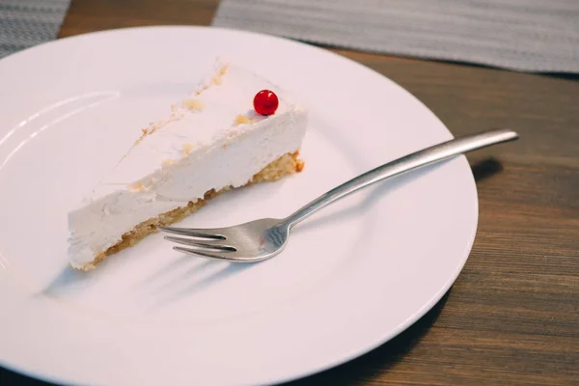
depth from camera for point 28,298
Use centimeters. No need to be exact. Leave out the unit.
30
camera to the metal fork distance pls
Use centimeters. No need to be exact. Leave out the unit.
33
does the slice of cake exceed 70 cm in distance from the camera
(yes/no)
no
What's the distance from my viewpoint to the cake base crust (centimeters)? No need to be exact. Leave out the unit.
35
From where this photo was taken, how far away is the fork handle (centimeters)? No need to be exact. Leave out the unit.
35
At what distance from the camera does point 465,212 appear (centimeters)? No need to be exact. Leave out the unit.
33
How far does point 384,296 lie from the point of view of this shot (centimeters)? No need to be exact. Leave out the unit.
30
